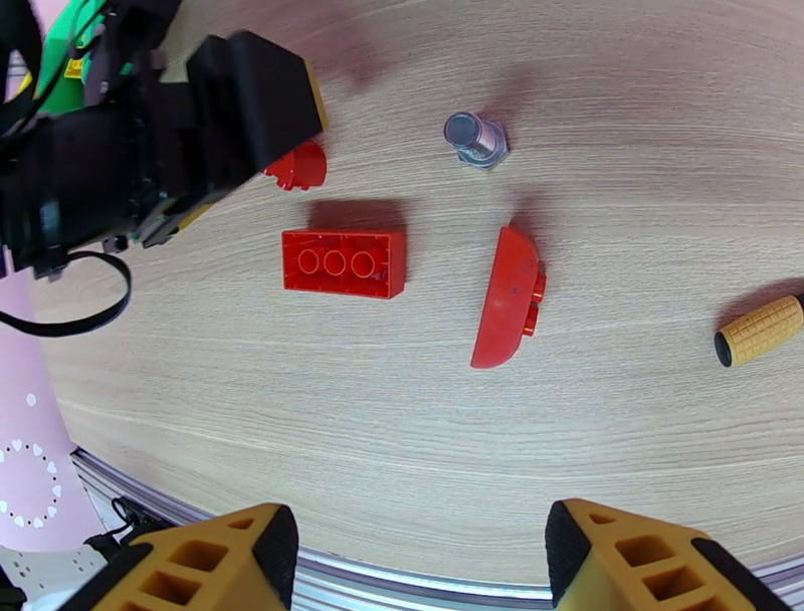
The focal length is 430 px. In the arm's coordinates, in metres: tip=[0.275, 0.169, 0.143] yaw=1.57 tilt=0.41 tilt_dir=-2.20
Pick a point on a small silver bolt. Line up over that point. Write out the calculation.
Small silver bolt: pixel (474, 139)
Where the gripper would land: (509, 353)
Offset right in the picture ≈ -0.008 m
Offset up in the picture ≈ 0.099 m
Picture right, in the arm's axes = (cos(yaw), sin(yaw)) = (cos(1.57), sin(1.57)) = (0.001, 1.000)
Picture up, in the arm's axes = (-sin(yaw), cos(yaw)) = (-1.000, 0.001)
Move = offset right × picture right + offset up × picture up = -0.008 × (0.001, 1.000) + 0.099 × (-1.000, 0.001) = (-0.099, -0.008) m
New position = tip + move = (0.275, 0.169) + (-0.099, -0.008) = (0.176, 0.161) m
Length of the move = √((-0.099)² + (-0.008)²) = 0.099 m
Already lined up (within 0.02 m)? 0.099 ≥ 0.02, so no
